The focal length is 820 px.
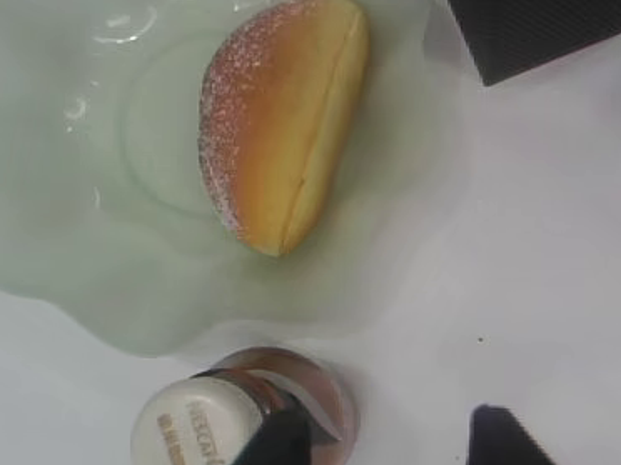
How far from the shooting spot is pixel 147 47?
0.406m

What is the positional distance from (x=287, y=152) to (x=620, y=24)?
0.163 meters

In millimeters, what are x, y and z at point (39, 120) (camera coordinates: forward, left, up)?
(387, 122, 51)

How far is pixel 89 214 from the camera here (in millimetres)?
383

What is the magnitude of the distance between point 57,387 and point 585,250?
0.810ft

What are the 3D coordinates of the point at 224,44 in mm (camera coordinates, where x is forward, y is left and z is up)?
(342, 35, 77)

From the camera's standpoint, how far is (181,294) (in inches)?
14.27

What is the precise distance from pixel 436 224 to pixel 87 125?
0.171 metres

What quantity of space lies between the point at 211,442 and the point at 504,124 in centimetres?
23.2

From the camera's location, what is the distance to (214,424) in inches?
8.02

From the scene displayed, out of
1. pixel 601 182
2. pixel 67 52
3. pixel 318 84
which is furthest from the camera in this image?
pixel 67 52

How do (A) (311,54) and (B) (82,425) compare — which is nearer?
(A) (311,54)

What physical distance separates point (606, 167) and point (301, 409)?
0.194 meters

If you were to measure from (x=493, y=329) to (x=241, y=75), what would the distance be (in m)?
0.154

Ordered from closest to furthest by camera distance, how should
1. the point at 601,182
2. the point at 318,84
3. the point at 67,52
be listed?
the point at 318,84 → the point at 601,182 → the point at 67,52

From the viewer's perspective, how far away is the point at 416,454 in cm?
35.4

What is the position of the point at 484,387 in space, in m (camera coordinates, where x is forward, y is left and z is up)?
(0.355, -0.077, -0.068)

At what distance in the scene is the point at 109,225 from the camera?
384 millimetres

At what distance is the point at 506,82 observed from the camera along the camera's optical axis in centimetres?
38.1

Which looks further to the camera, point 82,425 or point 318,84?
point 82,425

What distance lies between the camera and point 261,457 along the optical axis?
0.100 metres

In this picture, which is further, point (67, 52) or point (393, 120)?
point (67, 52)

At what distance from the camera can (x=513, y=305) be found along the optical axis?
360 mm
